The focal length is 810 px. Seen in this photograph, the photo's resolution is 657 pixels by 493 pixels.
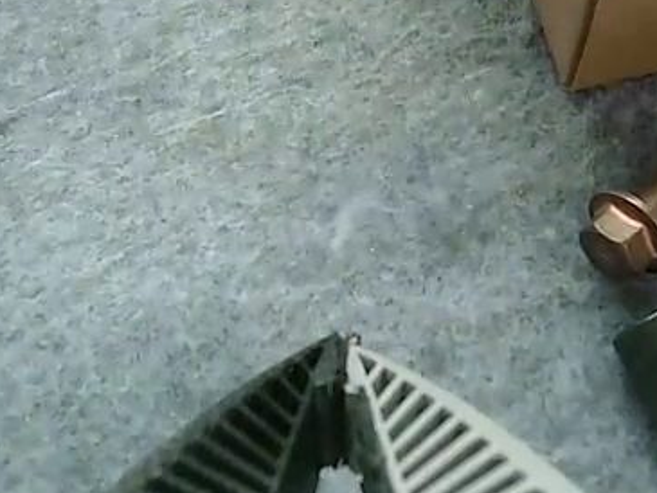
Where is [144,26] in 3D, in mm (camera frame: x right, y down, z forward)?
(-45, -55, 206)

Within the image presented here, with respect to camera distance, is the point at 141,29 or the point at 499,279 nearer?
the point at 499,279

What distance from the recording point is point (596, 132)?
179 millimetres

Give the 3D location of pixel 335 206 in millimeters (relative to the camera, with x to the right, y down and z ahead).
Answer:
(2, -9, 181)

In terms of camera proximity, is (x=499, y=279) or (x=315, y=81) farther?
(x=315, y=81)

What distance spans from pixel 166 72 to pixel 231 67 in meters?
0.016

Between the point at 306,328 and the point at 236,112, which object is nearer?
the point at 306,328

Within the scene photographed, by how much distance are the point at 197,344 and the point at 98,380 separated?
22 millimetres

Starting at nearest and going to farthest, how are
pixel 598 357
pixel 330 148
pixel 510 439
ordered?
pixel 510 439
pixel 598 357
pixel 330 148

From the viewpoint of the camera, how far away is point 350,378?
115mm

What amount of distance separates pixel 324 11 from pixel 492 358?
9.5 centimetres

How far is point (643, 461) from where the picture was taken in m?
0.153

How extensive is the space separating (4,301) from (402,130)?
95mm

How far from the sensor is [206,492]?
0.306 ft

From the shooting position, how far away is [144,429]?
170mm

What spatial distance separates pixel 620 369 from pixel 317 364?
7.3cm

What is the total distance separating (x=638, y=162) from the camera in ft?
0.574

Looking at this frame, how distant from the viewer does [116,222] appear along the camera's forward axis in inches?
7.39

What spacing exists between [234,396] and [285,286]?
0.217 ft

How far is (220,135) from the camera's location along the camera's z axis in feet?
0.630

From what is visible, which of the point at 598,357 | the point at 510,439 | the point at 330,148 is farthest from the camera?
the point at 330,148

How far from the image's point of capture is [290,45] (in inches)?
7.81

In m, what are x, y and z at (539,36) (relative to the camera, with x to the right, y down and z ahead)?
(0.050, -0.050, 0.190)
